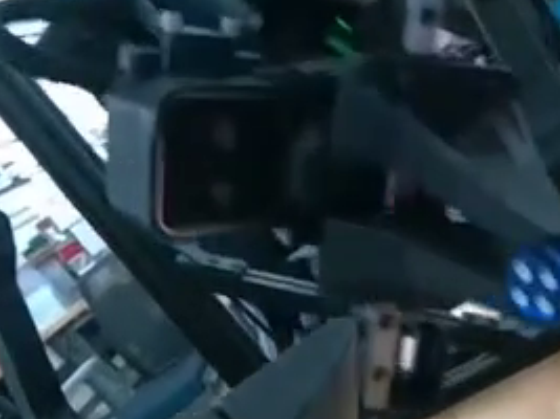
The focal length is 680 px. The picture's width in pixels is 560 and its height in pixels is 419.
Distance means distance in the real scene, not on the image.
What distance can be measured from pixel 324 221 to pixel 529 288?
0.071m

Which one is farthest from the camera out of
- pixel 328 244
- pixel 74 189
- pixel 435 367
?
pixel 74 189

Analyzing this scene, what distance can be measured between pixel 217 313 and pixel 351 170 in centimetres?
42.9

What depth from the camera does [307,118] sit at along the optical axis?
20.6 centimetres

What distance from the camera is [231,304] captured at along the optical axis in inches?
24.33

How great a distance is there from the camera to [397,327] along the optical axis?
8.48 inches

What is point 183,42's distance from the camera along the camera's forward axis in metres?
0.201

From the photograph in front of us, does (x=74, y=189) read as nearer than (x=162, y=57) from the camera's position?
No

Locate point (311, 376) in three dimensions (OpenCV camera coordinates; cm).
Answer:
(0.4, 2.0, 8.3)

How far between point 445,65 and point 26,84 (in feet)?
1.583

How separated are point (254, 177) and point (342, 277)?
0.039m

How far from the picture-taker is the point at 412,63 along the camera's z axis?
188mm

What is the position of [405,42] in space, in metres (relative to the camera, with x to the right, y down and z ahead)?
(0.037, -0.049, 0.198)

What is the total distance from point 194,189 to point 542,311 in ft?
0.331

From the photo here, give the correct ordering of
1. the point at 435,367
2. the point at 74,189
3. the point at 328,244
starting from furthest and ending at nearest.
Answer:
the point at 74,189 > the point at 435,367 > the point at 328,244

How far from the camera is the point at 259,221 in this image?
0.685 feet

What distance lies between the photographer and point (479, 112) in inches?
7.33

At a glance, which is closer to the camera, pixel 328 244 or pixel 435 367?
pixel 328 244

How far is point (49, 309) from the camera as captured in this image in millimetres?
3855

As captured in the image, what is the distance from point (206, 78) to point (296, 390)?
0.135m

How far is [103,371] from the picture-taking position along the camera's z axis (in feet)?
12.104

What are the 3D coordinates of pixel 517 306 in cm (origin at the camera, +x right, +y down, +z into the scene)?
(5.5, 2.3, 15.2)
